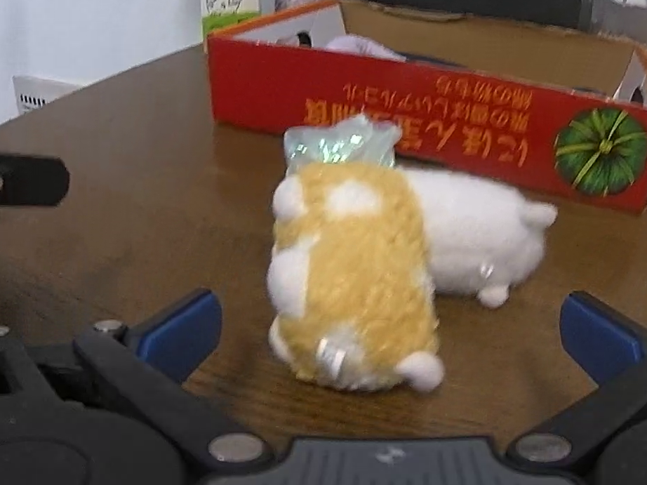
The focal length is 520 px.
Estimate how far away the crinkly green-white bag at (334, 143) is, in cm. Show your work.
Physical size ≈ 5.7 cm
Opposite edges: (283, 149), (399, 137)
Size in the image = √((399 − 283)² + (149 − 137)²) = 117 px
Distance = focal length × physical size ÷ size in the image = 520 × 5.7 ÷ 117 = 25.3 cm
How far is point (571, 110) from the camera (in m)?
0.294
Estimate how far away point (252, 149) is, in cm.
36.0
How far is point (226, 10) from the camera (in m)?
0.576
